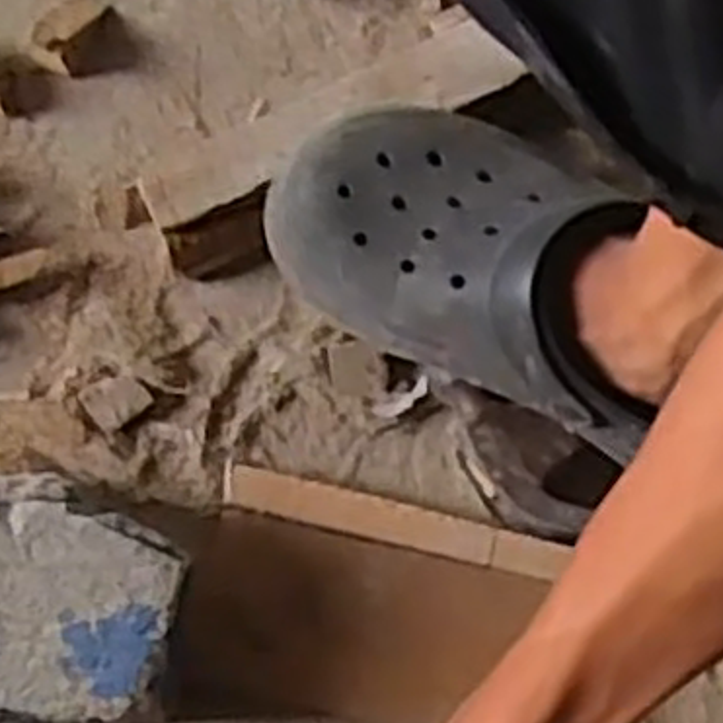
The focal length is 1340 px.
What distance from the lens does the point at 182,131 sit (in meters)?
0.740

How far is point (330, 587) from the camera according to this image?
655 millimetres

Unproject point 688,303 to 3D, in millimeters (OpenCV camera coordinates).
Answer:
(126, -21, 531)

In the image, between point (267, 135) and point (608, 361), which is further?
point (267, 135)

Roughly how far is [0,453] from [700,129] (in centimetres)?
39.2

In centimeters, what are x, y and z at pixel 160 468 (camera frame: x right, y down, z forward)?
(-10.3, 5.5, 68.2)

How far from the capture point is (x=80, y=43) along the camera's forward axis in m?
0.742

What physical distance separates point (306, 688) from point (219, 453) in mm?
128

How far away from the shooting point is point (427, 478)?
681mm

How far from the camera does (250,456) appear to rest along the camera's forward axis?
68.5 centimetres

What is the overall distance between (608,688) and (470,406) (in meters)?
0.275

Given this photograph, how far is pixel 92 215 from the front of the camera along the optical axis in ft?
2.380

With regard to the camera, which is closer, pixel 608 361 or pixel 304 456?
pixel 608 361

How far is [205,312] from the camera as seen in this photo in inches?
28.03

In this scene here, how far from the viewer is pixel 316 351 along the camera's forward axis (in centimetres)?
69.1

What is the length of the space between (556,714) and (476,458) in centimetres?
28.0

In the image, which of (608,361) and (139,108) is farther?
(139,108)

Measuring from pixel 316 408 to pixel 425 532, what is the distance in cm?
8.8

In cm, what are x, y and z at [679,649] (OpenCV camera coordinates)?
(9.2, 8.4, 38.5)

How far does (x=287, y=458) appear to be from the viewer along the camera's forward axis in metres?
0.685

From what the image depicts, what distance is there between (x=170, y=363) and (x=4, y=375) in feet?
0.288
